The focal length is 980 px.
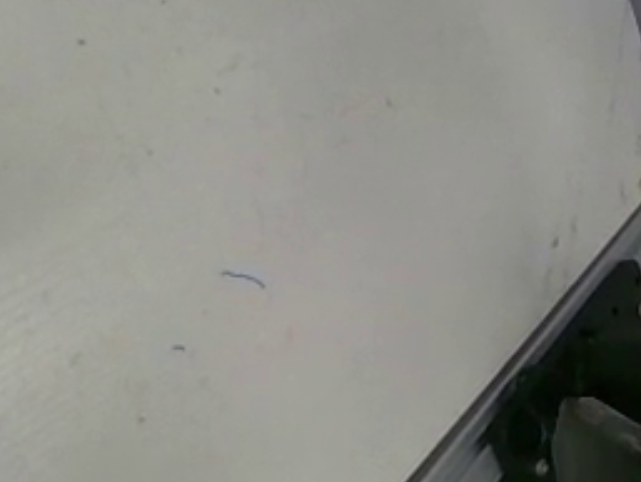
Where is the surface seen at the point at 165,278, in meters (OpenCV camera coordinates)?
(-0.060, 0.015, 0.377)

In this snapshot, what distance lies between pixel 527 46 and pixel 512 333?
0.581 ft

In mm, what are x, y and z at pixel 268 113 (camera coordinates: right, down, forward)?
(-23, -56, 427)

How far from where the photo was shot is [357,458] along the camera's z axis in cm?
44.9

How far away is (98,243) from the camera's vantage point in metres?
0.357

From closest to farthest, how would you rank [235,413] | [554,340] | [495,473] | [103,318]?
[103,318] → [235,413] → [495,473] → [554,340]

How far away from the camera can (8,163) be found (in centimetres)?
33.4

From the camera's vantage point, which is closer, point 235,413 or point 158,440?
point 158,440

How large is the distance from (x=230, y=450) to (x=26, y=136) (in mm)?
148

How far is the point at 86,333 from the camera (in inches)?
13.74

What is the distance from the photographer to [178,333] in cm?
38.0

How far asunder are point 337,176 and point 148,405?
0.149 m

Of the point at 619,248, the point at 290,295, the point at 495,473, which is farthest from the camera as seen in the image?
the point at 619,248

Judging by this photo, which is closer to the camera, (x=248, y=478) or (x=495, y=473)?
(x=248, y=478)

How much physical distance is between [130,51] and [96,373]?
123 millimetres

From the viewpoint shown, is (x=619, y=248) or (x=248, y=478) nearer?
(x=248, y=478)

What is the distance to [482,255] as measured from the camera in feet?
1.767

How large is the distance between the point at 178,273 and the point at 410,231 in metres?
0.150

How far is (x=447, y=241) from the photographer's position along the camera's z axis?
1.692 ft

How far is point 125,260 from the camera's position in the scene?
0.365 m

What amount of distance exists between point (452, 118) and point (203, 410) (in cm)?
23.0

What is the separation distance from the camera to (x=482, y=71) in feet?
1.824

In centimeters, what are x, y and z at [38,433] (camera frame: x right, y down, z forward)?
(-9.6, 6.6, 33.2)
